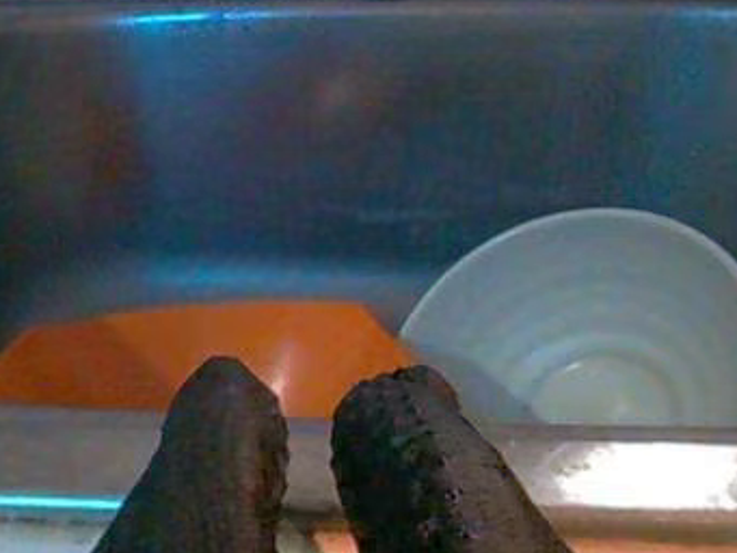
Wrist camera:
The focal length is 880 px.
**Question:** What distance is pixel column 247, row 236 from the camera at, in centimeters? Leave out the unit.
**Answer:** 50.1

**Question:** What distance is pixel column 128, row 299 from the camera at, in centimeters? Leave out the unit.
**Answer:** 48.3

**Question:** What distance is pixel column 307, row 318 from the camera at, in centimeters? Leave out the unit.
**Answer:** 38.4

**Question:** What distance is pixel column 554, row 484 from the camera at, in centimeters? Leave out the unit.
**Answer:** 11.4

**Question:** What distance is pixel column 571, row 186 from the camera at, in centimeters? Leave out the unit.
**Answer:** 49.4

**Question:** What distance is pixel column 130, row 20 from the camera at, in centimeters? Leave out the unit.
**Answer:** 45.5

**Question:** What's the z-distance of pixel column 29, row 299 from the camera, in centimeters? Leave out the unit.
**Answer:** 45.8

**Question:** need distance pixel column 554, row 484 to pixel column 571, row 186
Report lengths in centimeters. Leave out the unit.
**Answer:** 39.7

